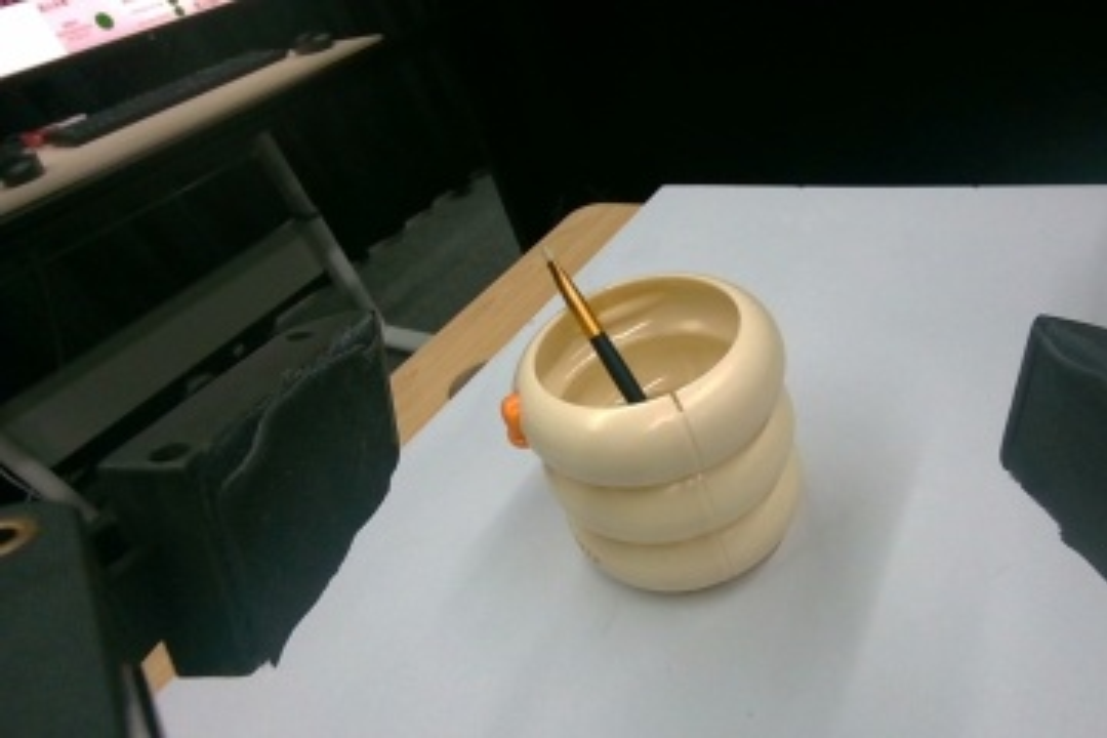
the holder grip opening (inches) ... 4.4
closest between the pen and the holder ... holder
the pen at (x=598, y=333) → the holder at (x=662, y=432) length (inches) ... 2.7
